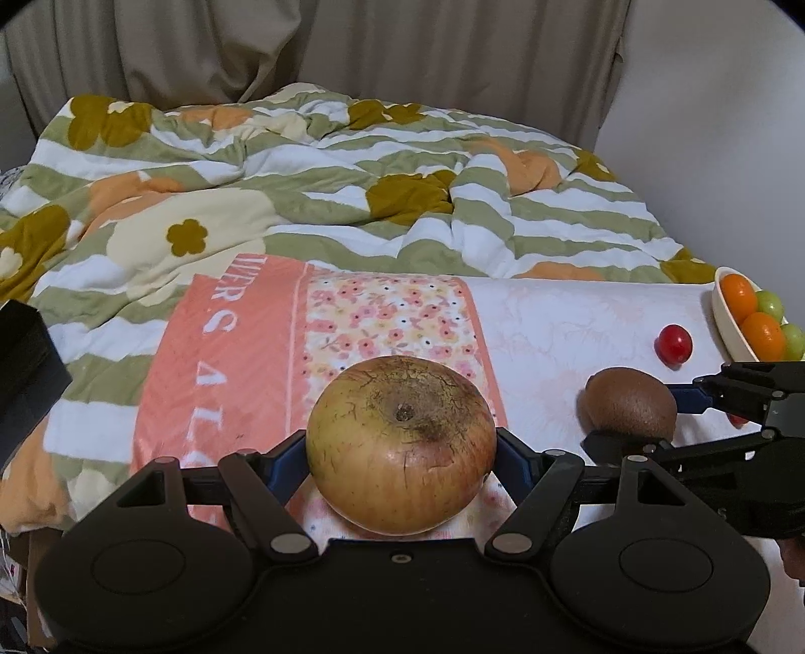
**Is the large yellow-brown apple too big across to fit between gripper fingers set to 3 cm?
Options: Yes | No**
Yes

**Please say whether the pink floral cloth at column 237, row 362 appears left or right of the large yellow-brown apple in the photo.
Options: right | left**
left

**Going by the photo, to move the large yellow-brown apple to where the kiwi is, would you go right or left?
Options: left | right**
right

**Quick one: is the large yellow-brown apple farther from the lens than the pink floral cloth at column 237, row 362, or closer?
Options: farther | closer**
closer

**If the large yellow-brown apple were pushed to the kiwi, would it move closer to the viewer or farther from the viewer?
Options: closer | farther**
farther

